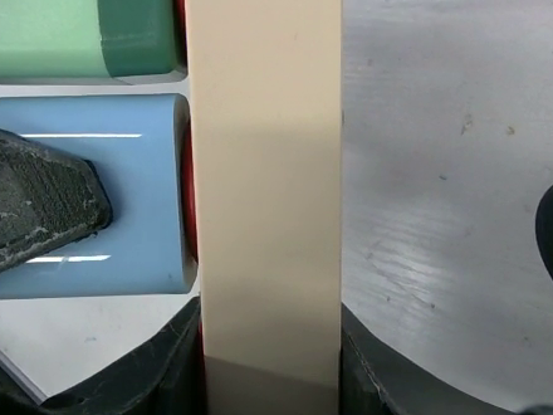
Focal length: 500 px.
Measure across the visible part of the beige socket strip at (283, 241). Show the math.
True span: about 2.8 cm
Endpoints: (199, 241), (339, 241)
Span in pixels = 339 - 199 = 140 px
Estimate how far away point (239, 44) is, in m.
0.091
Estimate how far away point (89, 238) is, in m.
0.101
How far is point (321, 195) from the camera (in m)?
0.097
